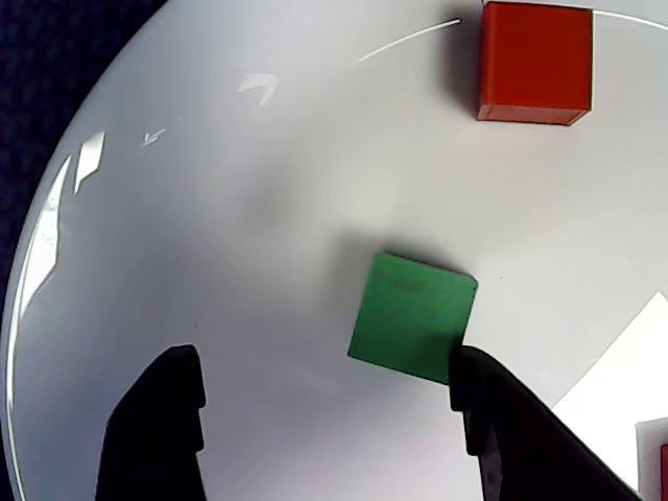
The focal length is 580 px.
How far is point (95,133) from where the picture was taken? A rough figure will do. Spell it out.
twelve centimetres

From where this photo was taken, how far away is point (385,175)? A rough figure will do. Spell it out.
twelve centimetres

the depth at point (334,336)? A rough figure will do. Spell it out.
twelve centimetres

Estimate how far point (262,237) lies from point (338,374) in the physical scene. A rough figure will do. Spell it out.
three centimetres

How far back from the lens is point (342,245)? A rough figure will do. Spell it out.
twelve centimetres

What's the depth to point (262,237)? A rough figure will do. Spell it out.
twelve centimetres

